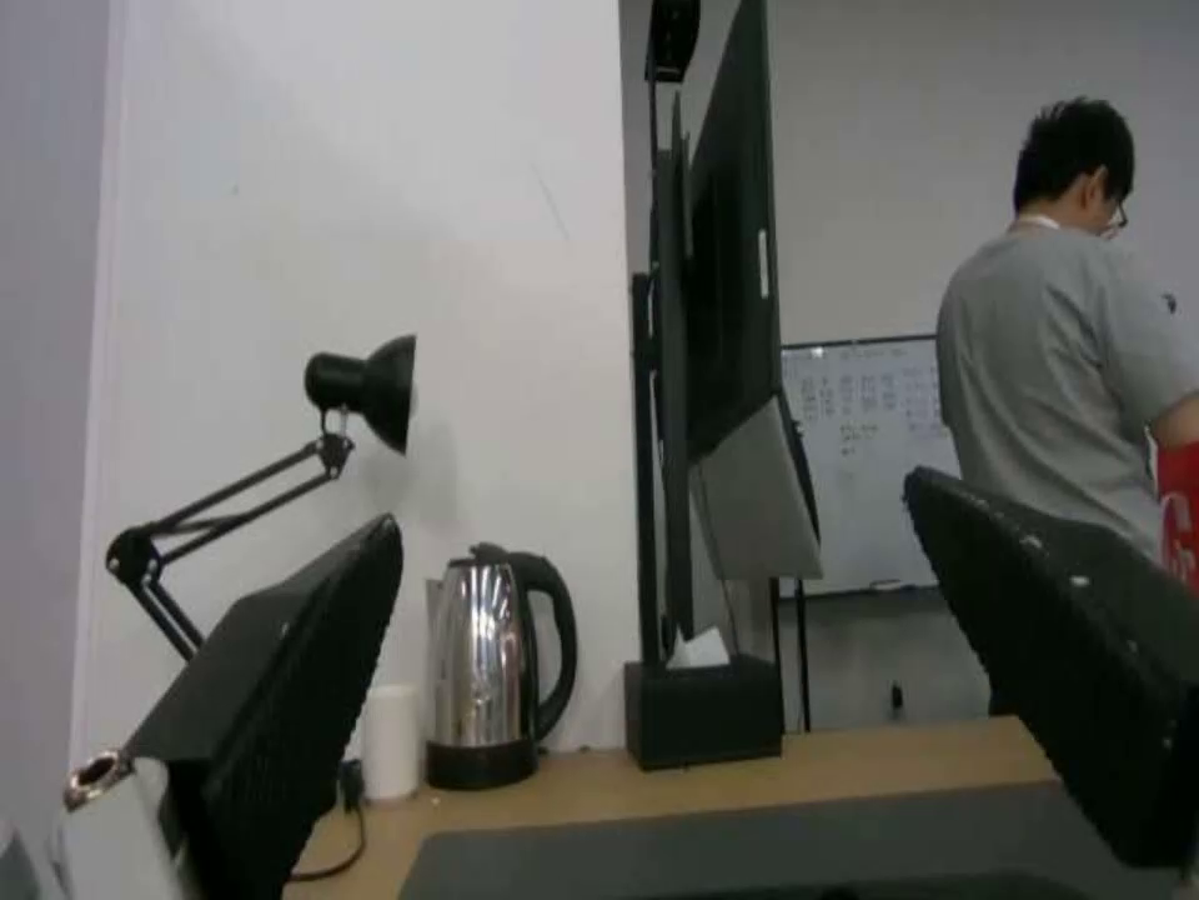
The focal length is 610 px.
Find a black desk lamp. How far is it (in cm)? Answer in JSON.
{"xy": [372, 385], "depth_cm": 75.2}
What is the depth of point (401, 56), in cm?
101.0
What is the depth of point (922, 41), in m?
3.176
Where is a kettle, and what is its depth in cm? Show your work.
Location: (488, 723)
Edges: (429, 664), (575, 670)
Span in the image = sqrt((575 - 429)^2 + (670 - 664)^2) = 146 px
Real span ≈ 20.1 cm
Depth = focal length * real span / span in the image = 610 * 20.1 / 146 = 84.0 cm
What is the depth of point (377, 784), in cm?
73.7
